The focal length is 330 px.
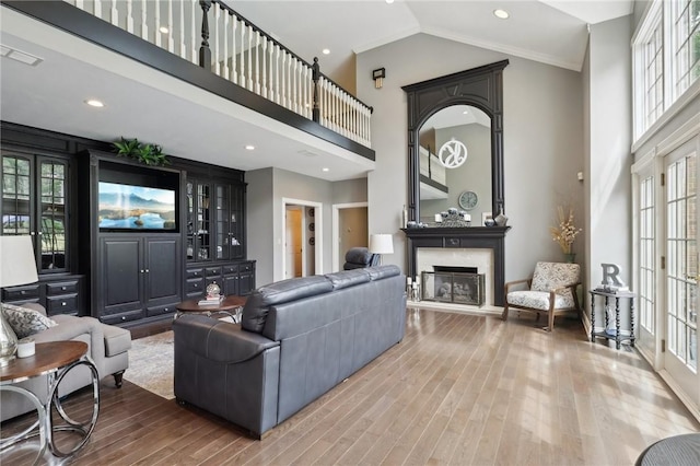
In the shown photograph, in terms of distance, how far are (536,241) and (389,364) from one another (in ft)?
11.2

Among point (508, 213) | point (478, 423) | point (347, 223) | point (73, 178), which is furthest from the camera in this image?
point (347, 223)

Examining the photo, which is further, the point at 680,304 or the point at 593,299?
the point at 593,299

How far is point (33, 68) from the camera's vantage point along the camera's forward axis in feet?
8.49

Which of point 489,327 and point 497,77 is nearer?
point 489,327

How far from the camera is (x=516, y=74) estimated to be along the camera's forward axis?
538 cm

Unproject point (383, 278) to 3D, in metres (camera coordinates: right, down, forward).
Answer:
(0.33, 0.45, 3.33)

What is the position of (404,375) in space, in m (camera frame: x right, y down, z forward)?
(0.48, 1.26, 2.96)

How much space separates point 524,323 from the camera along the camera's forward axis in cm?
477

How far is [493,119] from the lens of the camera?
553 cm

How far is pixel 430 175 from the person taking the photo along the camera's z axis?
6.25 m

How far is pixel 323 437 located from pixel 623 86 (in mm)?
4813

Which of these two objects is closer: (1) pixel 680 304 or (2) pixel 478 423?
(2) pixel 478 423

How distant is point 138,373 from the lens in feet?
9.91

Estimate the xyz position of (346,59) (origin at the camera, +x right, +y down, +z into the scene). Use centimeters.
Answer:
(-8, -377, 724)

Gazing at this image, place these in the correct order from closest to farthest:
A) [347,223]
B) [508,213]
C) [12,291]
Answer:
[12,291], [508,213], [347,223]

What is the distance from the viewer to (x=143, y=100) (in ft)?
10.6

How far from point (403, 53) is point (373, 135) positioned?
5.30 feet

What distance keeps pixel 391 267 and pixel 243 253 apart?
166 inches

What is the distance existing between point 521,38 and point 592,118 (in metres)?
1.76

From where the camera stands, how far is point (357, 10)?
5668 millimetres

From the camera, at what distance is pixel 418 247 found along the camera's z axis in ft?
20.2

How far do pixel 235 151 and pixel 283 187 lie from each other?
1.59 m
